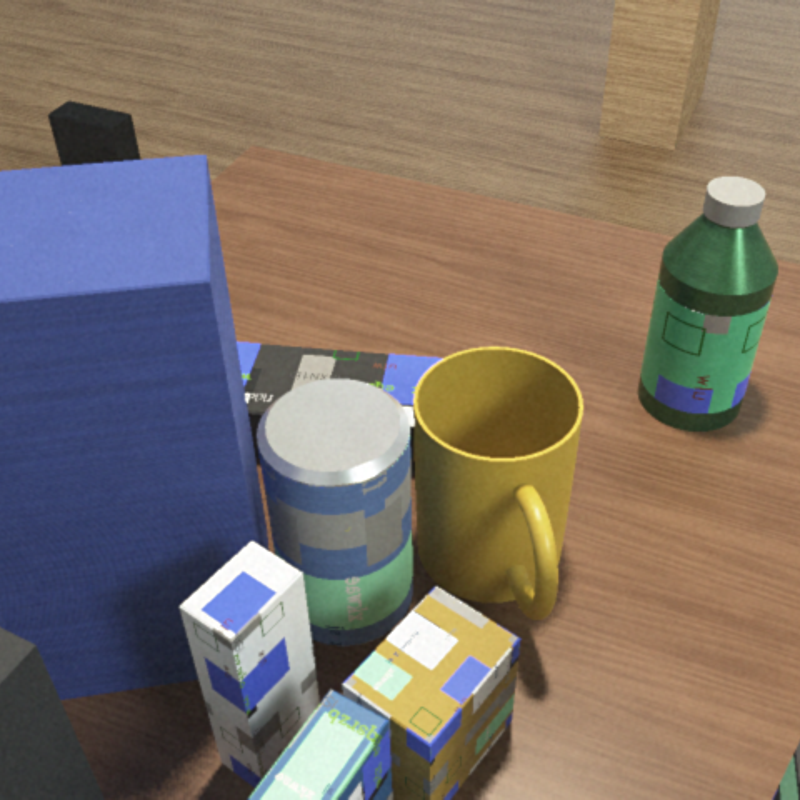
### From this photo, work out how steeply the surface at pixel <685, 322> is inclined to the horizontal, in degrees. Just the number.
90

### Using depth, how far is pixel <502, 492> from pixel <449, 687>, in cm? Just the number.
9.4

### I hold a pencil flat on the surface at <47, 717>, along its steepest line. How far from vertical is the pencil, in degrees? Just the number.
0

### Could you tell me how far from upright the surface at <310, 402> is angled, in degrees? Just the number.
90

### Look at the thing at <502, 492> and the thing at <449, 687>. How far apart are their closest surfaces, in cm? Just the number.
2.8

